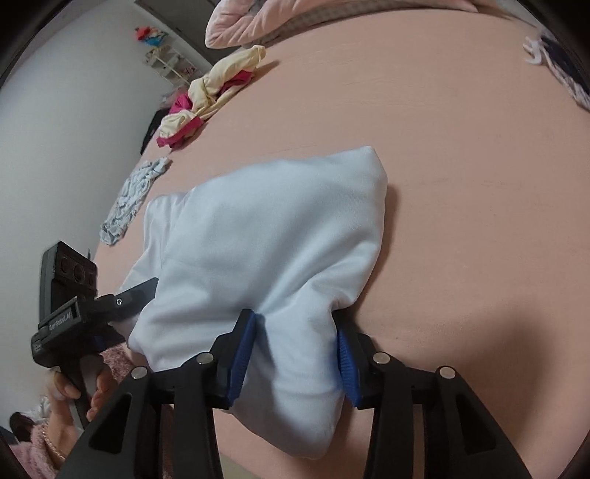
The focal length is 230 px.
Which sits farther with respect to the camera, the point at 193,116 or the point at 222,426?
the point at 193,116

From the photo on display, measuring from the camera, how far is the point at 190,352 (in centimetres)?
10.6

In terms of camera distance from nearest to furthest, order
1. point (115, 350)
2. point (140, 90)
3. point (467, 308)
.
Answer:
point (467, 308) < point (115, 350) < point (140, 90)

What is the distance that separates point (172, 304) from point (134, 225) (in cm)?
40.3

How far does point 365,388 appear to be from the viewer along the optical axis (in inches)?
2.50

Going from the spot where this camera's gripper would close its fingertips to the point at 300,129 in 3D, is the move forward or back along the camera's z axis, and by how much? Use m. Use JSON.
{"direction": "forward", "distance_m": 0.076}

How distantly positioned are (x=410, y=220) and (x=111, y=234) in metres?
0.63

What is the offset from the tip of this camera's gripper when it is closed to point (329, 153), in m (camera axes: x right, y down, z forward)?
(0.027, -0.117, 0.041)

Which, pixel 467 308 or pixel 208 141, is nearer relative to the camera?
pixel 467 308

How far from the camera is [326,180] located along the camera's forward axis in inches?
4.05

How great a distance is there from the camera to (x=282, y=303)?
10.7 cm

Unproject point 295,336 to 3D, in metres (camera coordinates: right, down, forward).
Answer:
(0.000, 0.036, 0.095)

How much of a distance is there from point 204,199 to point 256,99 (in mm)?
293

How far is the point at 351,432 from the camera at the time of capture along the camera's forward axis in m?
0.09

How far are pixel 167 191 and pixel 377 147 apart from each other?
13.40 inches

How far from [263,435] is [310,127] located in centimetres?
24.2

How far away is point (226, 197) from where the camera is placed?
11.2cm

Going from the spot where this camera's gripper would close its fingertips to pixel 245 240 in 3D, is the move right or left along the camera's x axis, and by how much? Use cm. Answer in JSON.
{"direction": "left", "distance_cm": 2.5}

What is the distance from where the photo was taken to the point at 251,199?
109mm

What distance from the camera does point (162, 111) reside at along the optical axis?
1.64 metres

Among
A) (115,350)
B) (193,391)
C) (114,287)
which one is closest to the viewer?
(193,391)

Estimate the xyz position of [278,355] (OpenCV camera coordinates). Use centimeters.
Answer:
(-0.8, 4.7, 9.7)

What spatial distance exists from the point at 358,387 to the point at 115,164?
2.31 metres

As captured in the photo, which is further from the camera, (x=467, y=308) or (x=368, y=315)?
(x=368, y=315)

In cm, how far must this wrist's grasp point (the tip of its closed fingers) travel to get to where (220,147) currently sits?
27.0

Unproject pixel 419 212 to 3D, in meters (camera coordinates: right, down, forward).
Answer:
(0.071, -0.023, 0.115)

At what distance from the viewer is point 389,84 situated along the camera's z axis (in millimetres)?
168
